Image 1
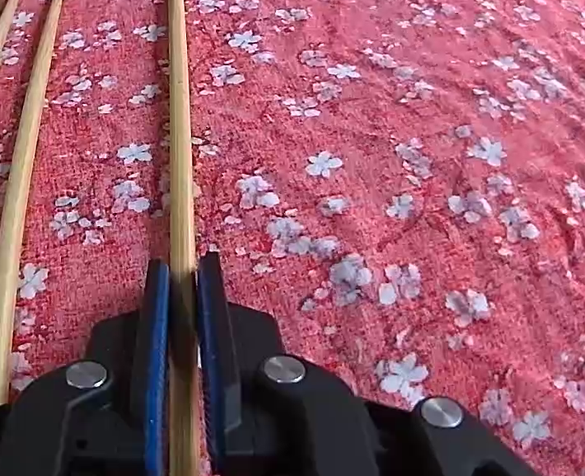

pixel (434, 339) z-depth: 126 millimeters.
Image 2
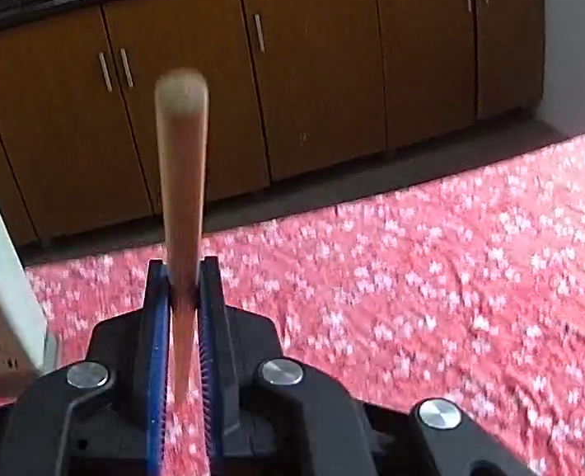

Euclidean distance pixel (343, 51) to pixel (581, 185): 1131 millimeters.
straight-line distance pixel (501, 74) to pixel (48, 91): 1527 millimeters.
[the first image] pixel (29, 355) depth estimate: 118 millimeters.
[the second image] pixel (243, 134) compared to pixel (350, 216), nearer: Pixel (350, 216).
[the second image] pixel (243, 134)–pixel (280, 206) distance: 260 millimeters.
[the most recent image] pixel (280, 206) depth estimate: 1603 millimeters.
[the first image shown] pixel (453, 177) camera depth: 152 millimeters.
